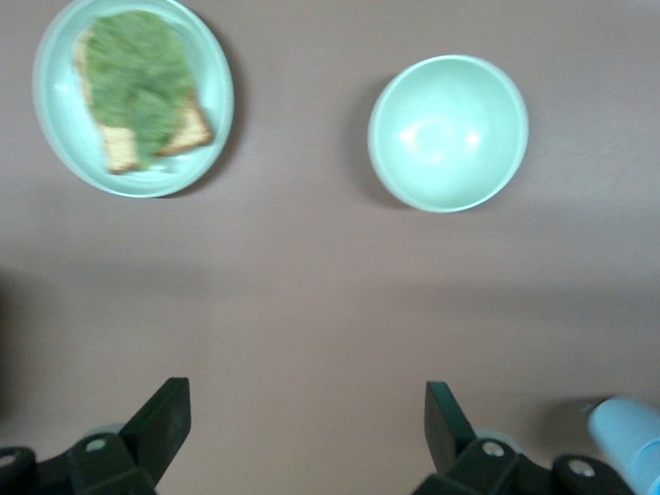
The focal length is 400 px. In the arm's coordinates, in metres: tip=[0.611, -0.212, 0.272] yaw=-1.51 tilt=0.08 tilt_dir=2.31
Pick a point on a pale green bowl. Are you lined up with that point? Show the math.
Pale green bowl: at (448, 124)
Where the gripper would land: (340, 273)
Error right in the picture ≈ 0.110 m
Error up in the picture ≈ 0.153 m
Picture right, in the arm's axes = (cos(yaw), sin(yaw)) = (cos(-1.51), sin(-1.51)) = (0.061, -0.998)
Picture up, in the arm's axes = (-sin(yaw), cos(yaw)) = (0.998, 0.061)
Move = error right × picture right + error up × picture up = 0.110 × (0.061, -0.998) + 0.153 × (0.998, 0.061) = (0.159, -0.100) m
Target = tip + move = (0.611, -0.212) + (0.159, -0.100) = (0.770, -0.312) m
Length of the move = √(0.159² + (-0.100)²) = 0.188 m
Lined up (within 0.02 m)? 0.188 ≥ 0.02, so no
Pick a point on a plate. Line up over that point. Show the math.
Plate: at (67, 124)
Where the gripper would land: (340, 273)
Error right in the picture ≈ -0.284 m
Error up in the picture ≈ 0.165 m
Picture right, in the arm's axes = (cos(yaw), sin(yaw)) = (cos(-1.51), sin(-1.51)) = (0.061, -0.998)
Picture up, in the arm's axes = (-sin(yaw), cos(yaw)) = (0.998, 0.061)
Move = error right × picture right + error up × picture up = -0.284 × (0.061, -0.998) + 0.165 × (0.998, 0.061) = (0.147, 0.293) m
Target = tip + move = (0.611, -0.212) + (0.147, 0.293) = (0.758, 0.081) m
Length of the move = √(0.147² + 0.293²) = 0.328 m
Lined up before the move (within 0.02 m)? 0.328 ≥ 0.02, so no
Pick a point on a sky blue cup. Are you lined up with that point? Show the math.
Sky blue cup: at (624, 425)
Where the gripper would land: (340, 273)
Error right in the picture ≈ 0.285 m
Error up in the picture ≈ -0.149 m
Picture right, in the arm's axes = (cos(yaw), sin(yaw)) = (cos(-1.51), sin(-1.51)) = (0.061, -0.998)
Picture up, in the arm's axes = (-sin(yaw), cos(yaw)) = (0.998, 0.061)
Move = error right × picture right + error up × picture up = 0.285 × (0.061, -0.998) + (-0.149) × (0.998, 0.061) = (-0.131, -0.294) m
Target = tip + move = (0.611, -0.212) + (-0.131, -0.294) = (0.480, -0.506) m
Length of the move = √((-0.131)² + (-0.294)²) = 0.322 m
Lined up (within 0.02 m)? 0.322 ≥ 0.02, so no
